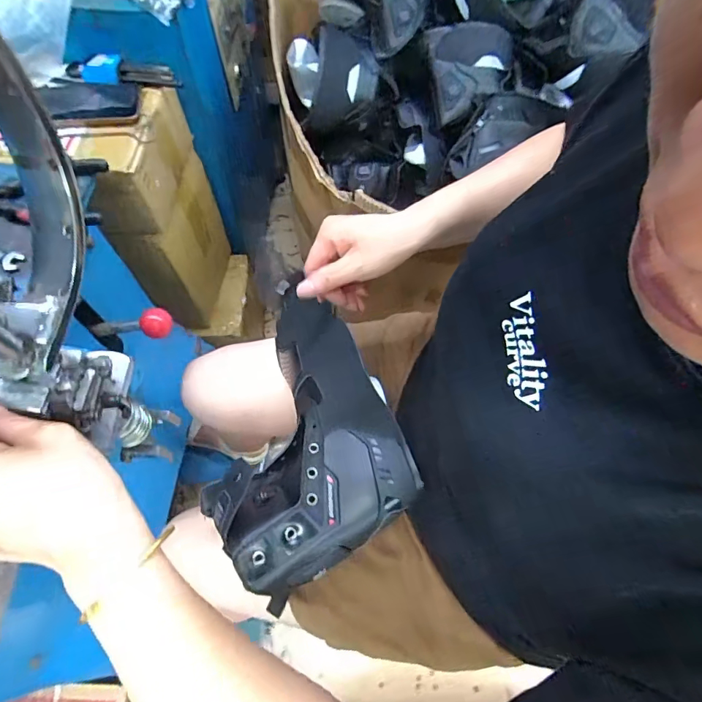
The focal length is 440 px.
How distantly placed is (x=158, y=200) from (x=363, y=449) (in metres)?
0.52

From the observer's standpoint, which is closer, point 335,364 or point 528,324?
point 528,324

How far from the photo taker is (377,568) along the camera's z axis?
17.10 inches

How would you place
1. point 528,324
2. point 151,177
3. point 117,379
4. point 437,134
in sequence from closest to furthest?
point 528,324 → point 117,379 → point 151,177 → point 437,134

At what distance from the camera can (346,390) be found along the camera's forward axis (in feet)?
1.32

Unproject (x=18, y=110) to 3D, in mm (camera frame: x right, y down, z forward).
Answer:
(-173, -125, 229)

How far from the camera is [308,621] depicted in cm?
46.2

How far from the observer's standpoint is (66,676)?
508 millimetres

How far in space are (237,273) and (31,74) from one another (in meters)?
0.49

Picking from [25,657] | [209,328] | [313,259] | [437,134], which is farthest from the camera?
[209,328]

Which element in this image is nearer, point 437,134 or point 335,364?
point 335,364

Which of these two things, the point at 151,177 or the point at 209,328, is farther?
the point at 209,328

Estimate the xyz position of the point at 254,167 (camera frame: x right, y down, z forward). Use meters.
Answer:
(-0.293, -0.556, 1.331)

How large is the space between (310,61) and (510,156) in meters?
0.59

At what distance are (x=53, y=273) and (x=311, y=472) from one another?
24.0 cm

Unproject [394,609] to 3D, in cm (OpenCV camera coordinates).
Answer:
(4.2, 24.9, 42.4)

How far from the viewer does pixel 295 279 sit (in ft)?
4.18

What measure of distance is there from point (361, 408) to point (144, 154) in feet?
1.59

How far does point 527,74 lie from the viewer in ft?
2.49

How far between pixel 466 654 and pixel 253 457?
0.69 metres

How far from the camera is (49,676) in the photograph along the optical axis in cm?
48.9

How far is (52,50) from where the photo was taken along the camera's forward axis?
24.92 inches

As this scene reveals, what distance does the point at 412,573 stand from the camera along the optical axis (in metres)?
0.42
